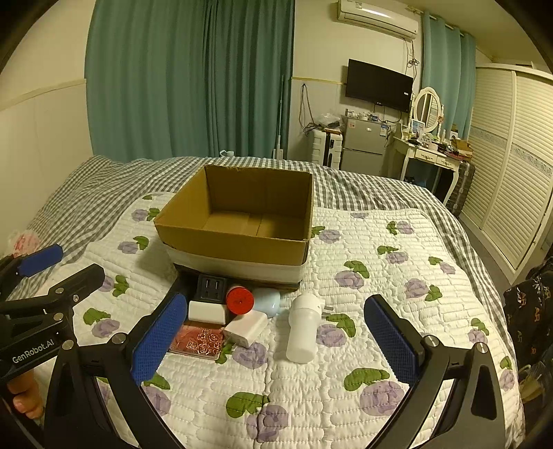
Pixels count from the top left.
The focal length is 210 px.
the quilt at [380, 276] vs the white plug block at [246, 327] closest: white plug block
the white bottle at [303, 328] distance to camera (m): 0.236
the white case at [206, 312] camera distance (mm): 260
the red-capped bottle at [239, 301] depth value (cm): 26.4
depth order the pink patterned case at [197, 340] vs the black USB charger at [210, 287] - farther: black USB charger
